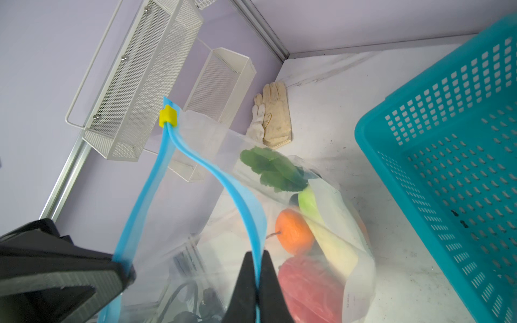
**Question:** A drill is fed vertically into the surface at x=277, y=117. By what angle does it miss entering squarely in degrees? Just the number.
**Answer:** 2

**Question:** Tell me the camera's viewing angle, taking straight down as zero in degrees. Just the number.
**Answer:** 47

